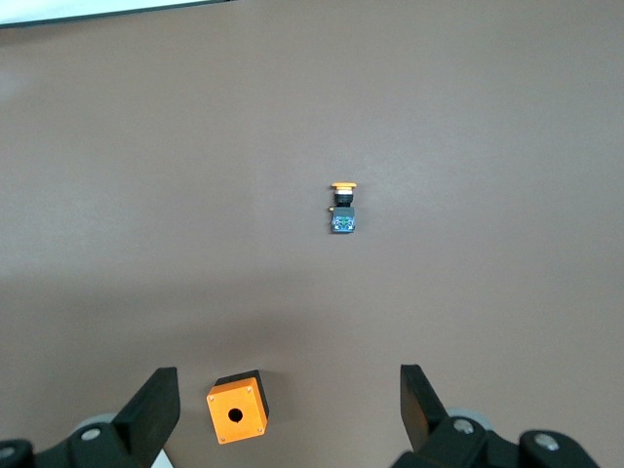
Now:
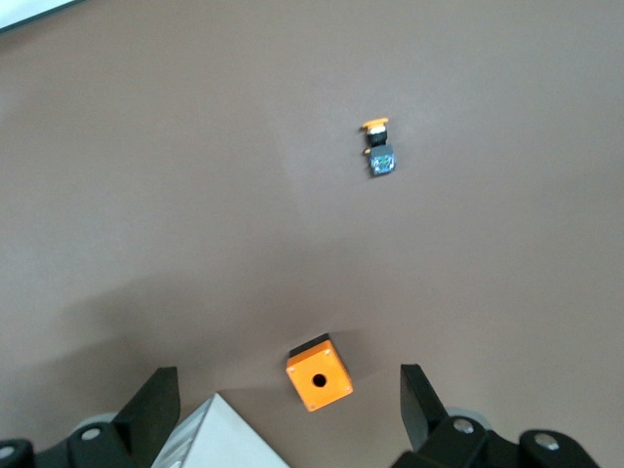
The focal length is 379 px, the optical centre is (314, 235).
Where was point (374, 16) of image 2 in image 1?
[365, 90]
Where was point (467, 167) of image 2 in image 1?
[421, 244]
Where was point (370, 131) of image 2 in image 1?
[338, 191]
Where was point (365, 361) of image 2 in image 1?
[287, 405]
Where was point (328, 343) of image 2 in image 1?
[253, 380]
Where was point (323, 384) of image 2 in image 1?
[237, 420]
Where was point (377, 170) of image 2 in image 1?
[336, 228]
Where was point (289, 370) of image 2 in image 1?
[209, 398]
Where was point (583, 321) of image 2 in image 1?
[502, 415]
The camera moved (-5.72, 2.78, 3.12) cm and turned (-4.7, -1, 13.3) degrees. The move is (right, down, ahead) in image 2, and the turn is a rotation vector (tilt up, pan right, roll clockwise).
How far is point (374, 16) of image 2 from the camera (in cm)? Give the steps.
Same point in image 1: (365, 90)
Lens distortion: small
Without the rotation = (365, 90) rotated by (4.7, 1, -13.3) degrees = (334, 44)
Disparity in x = 334 − 374 = -40 px
Pixels from centre = 334 − 314 = 20 px
Depth = (focal length × move right − pixels from centre × move ahead) / disparity = (379 × (-5.72) − 20 × 3.12) / (-40) = (-2167.88 − 62.4) / (-40) = -2230.28 / (-40) = 55.8 cm
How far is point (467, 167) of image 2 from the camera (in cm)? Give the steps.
Same point in image 1: (421, 244)
Lens distortion: small
Without the rotation = (421, 244) rotated by (4.7, 1, -13.3) degrees = (424, 187)
Disparity in x = 424 − 467 = -43 px
Pixels from centre = 424 − 314 = 110 px
Depth = (focal length × move right − pixels from centre × move ahead) / disparity = (379 × (-5.72) − 110 × 3.12) / (-43) = (-2167.88 − 343.2) / (-43) = -2511.08 / (-43) = 58.4 cm
